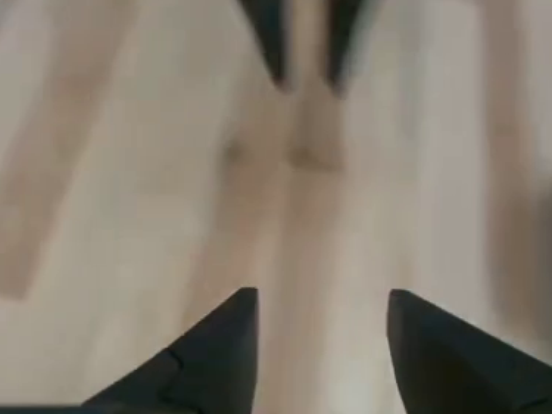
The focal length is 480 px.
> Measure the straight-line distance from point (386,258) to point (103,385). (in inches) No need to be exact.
7 in
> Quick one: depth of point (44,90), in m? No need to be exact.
0.33 m
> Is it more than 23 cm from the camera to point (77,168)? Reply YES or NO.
YES
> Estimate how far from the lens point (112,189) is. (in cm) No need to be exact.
30 cm
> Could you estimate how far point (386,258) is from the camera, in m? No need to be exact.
0.29 m
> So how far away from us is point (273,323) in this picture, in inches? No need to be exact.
10 in
